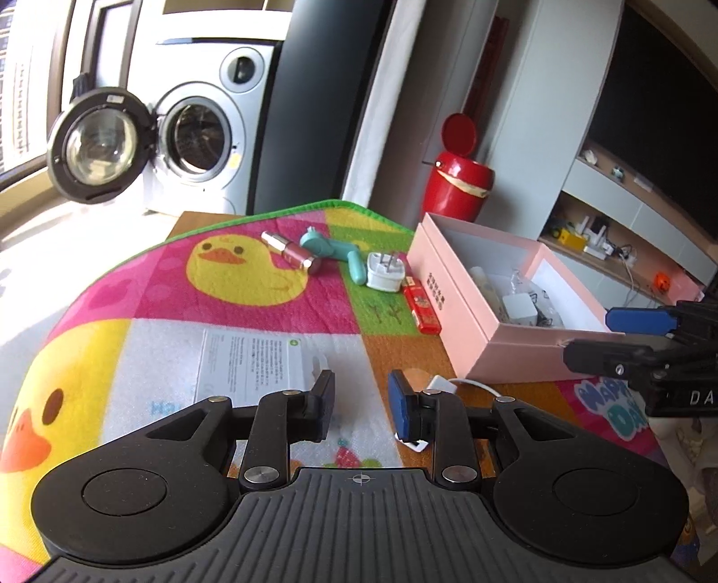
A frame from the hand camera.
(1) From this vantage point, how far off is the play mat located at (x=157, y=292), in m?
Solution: Around 0.258 m.
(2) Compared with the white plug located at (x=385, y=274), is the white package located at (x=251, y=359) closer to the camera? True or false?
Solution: true
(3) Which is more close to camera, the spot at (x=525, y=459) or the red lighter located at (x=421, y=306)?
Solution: Looks like the spot at (x=525, y=459).
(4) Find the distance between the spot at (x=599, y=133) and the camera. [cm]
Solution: The depth is 130.2 cm.
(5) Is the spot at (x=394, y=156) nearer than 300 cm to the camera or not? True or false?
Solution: true
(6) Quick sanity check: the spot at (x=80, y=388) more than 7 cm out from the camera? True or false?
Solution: true
